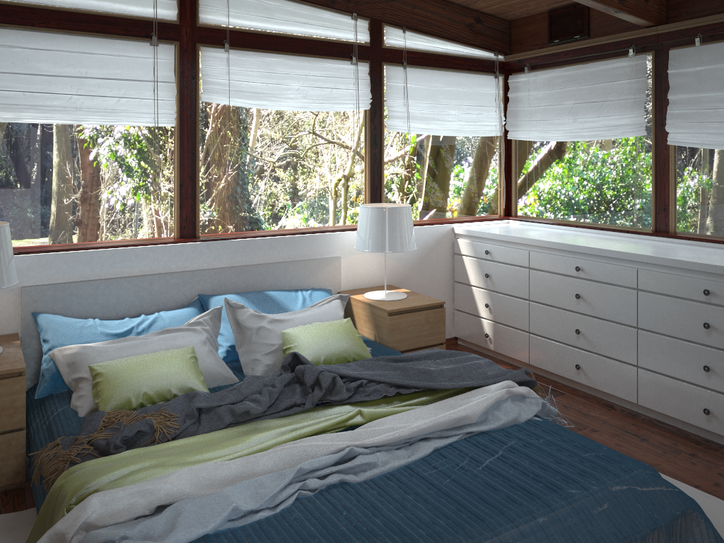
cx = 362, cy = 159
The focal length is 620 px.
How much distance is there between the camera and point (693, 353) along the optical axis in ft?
10.2

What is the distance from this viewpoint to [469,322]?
452 centimetres

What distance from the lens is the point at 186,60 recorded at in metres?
3.74

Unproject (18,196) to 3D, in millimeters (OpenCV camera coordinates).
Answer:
(-1827, 195, 3276)

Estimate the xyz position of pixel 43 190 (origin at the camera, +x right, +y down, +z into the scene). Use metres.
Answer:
(-1.73, 0.17, 3.34)

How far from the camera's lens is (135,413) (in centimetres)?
247

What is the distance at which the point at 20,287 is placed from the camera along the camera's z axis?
10.4 feet

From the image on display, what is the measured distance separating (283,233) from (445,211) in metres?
1.44

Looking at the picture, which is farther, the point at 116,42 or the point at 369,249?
the point at 369,249

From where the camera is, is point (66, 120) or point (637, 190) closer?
point (66, 120)

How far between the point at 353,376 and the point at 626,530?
1153 millimetres

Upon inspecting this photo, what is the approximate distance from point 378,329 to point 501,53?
2.61 metres

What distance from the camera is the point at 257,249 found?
3.84m

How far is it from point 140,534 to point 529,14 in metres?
4.46

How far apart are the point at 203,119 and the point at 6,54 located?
43.3 inches

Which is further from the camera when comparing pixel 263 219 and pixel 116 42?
pixel 263 219

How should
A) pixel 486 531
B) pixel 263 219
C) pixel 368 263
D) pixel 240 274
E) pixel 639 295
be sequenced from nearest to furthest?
1. pixel 486 531
2. pixel 639 295
3. pixel 240 274
4. pixel 263 219
5. pixel 368 263

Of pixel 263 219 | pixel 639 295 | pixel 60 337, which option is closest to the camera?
pixel 60 337

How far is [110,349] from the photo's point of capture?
2.88 metres

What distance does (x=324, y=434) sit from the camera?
7.53 ft

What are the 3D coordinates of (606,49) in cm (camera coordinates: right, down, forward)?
(171, -77, 429)

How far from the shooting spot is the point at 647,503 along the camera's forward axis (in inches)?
81.5

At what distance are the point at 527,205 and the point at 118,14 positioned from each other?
10.9ft
